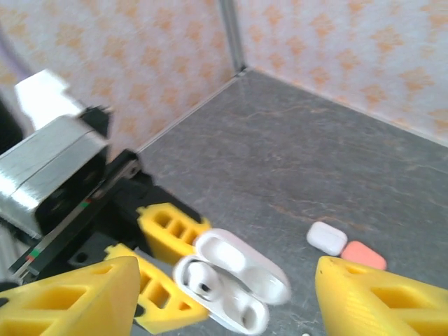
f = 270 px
Tell me how far the end effector's fingertips are from the white earbud at column 204, row 283. Tell me briefly. Something like 61 millimeters.
